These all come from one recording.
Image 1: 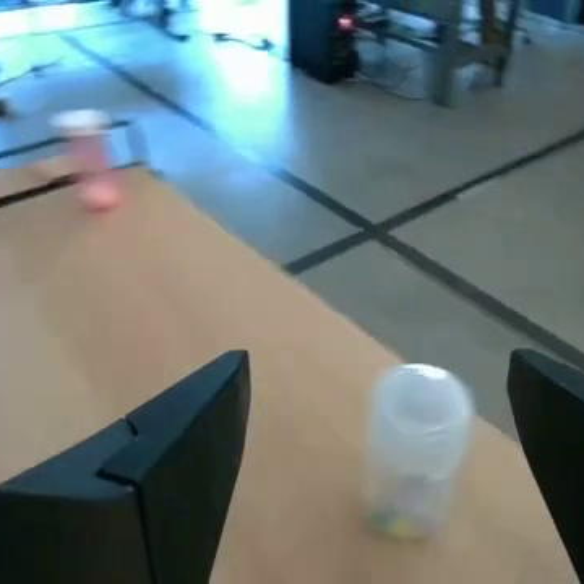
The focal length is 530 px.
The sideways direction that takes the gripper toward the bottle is right.
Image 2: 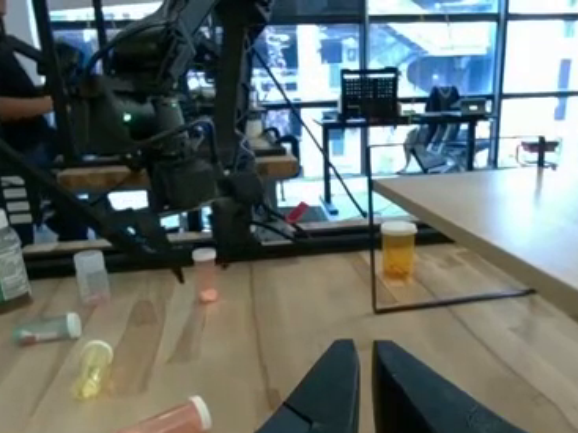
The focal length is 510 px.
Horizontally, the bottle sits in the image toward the left.
